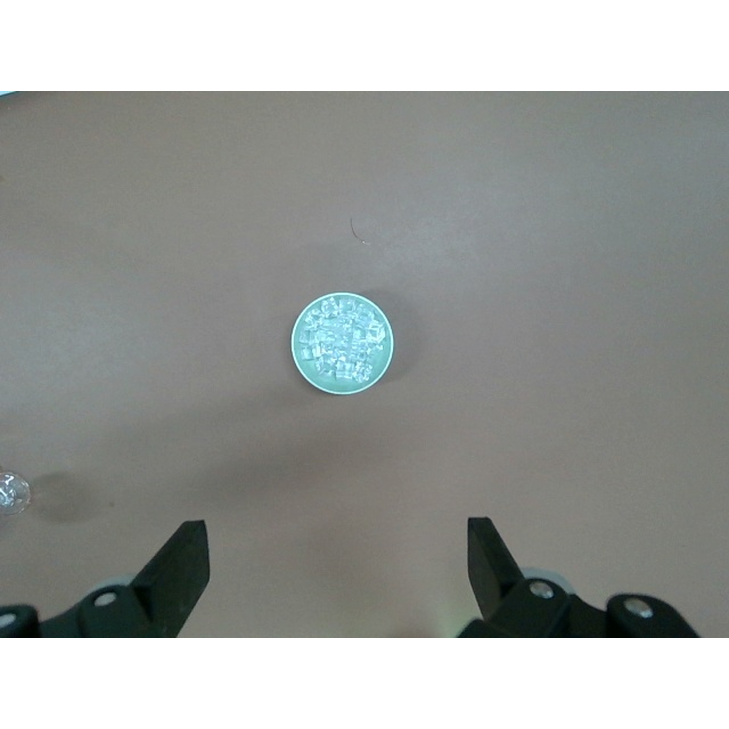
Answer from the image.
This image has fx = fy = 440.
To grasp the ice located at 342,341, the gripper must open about 11 centimeters.
